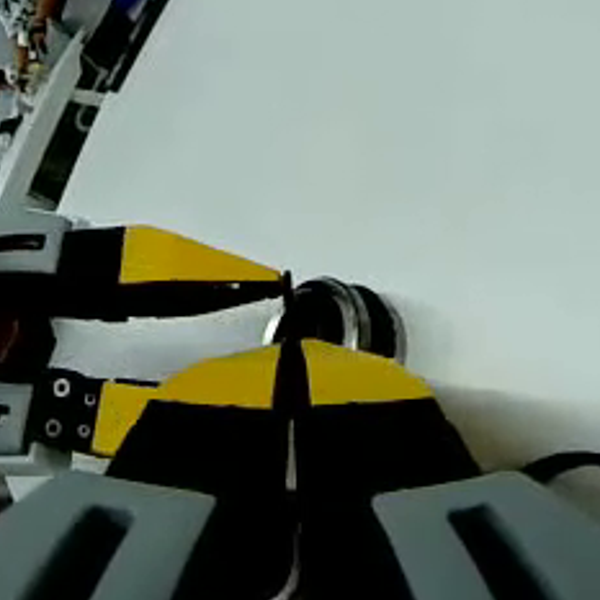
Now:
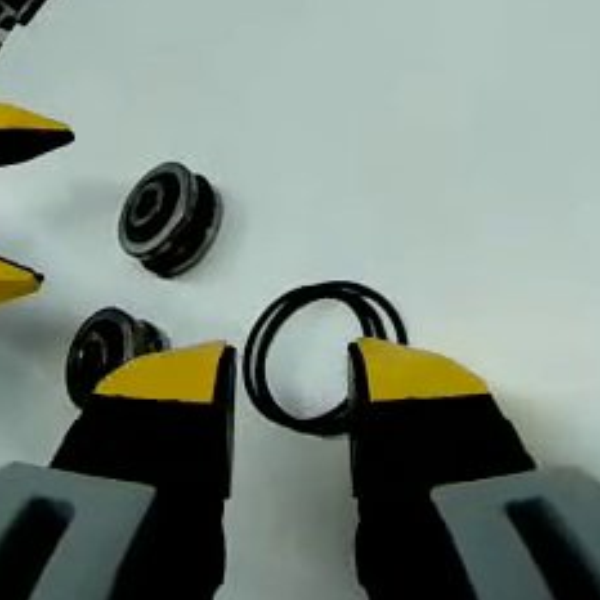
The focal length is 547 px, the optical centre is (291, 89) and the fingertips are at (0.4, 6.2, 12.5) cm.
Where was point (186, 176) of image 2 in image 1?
[341, 297]
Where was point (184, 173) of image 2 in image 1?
[336, 293]
